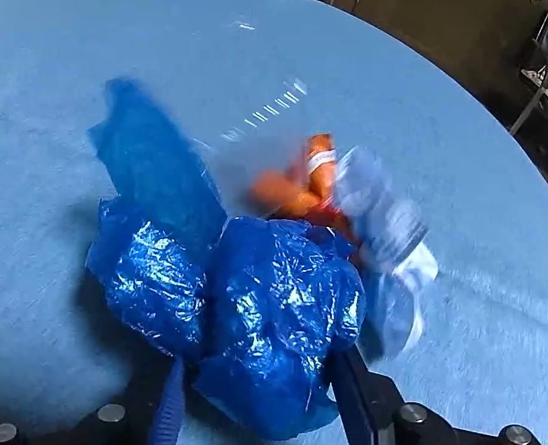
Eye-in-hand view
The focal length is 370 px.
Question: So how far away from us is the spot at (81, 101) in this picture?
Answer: Somewhere near 20.0cm.

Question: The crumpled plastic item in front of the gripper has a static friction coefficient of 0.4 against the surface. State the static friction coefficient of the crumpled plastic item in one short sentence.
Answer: Its static friction coefficient is 0.4.

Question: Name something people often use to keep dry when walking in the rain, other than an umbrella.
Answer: A raincoat

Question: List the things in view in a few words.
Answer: Blue plastic bag, orange items, clear plastic items, blue surface, gripper fingers

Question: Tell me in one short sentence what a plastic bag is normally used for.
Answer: It is used for holding or carrying things.

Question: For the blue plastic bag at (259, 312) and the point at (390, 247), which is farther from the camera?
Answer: The point at (390, 247) is further.

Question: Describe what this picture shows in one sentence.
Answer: A gripper is at a crumpled, shiny blue plastic bag, with blurry orange and clear items behind it on a blue surface.

